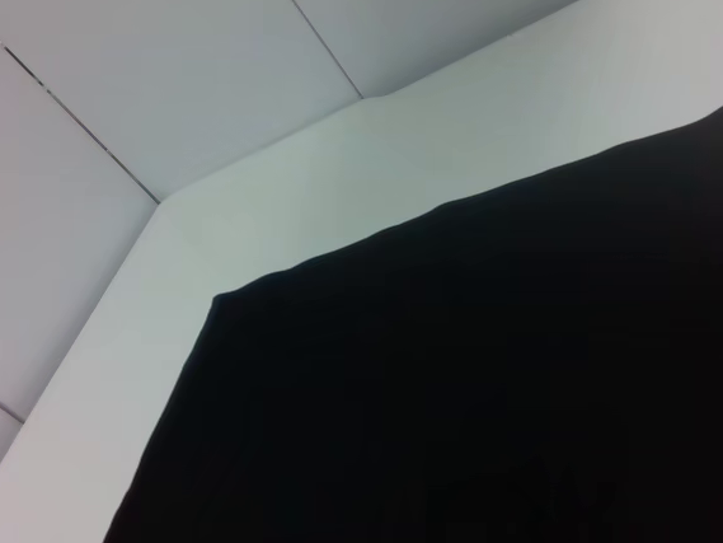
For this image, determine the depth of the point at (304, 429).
The distance from the camera to the point at (304, 429) is 22.6 inches.
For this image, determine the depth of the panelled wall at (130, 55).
The distance from the camera to the panelled wall at (130, 55) is 39.7 inches.
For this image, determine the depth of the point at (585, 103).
The distance from the camera to the point at (585, 103) is 26.5 inches.
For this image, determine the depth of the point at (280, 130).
The distance from the camera to the point at (280, 130) is 41.1 inches.
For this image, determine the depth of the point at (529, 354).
The distance from the camera to the point at (529, 354) is 19.4 inches.
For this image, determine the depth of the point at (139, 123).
The distance from the camera to the point at (139, 123) is 42.6 inches.
